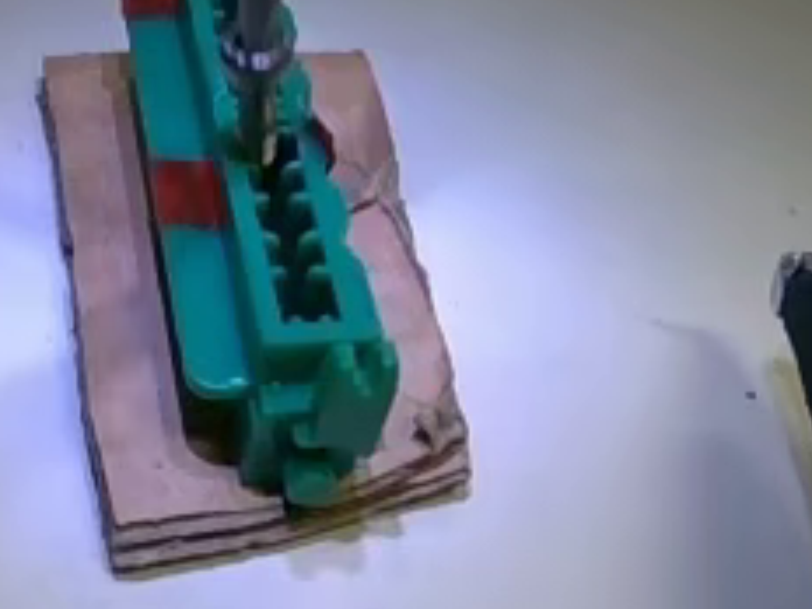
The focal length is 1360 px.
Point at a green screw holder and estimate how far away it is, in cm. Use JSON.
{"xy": [288, 365], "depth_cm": 9.1}
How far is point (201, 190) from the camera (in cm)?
10.3
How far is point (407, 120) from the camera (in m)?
0.127
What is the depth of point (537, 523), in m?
0.099
